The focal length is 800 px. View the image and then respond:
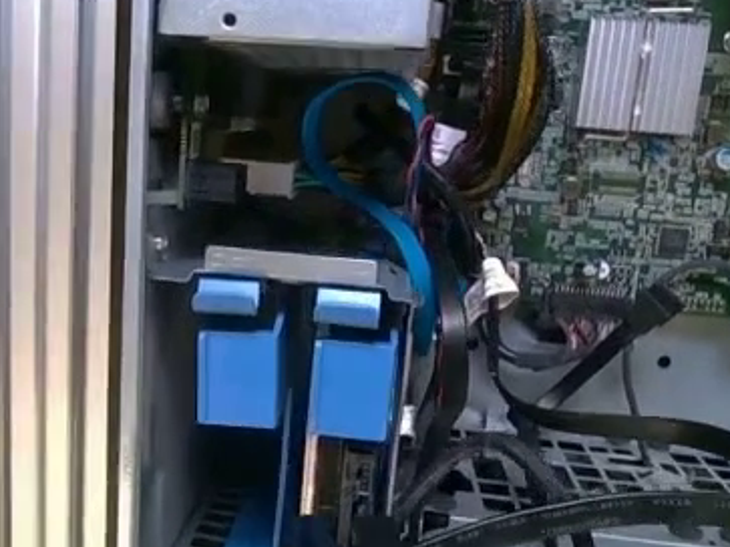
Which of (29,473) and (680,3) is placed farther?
(29,473)

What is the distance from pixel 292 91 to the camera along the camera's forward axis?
264mm

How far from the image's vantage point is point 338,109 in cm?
25.9

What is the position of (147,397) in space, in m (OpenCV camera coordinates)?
(-0.059, 0.034, 0.211)

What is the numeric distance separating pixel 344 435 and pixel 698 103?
204 mm

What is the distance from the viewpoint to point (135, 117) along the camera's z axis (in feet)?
0.59

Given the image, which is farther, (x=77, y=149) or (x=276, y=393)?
(x=77, y=149)

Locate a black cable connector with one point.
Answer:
(369, 539)

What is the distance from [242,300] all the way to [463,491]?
0.446ft

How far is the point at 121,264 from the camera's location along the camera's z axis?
19.0cm

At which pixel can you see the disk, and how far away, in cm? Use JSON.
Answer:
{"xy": [352, 379], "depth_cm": 20.4}

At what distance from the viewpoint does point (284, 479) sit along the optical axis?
0.25m

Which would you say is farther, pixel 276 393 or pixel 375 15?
pixel 276 393

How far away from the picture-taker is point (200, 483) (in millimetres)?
300

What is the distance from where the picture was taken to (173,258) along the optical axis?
0.680 ft

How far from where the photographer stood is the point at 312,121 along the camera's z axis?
256 mm

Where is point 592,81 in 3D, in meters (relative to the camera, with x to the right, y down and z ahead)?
(0.085, -0.073, 0.314)

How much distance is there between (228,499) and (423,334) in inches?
4.72

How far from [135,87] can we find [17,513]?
290 mm
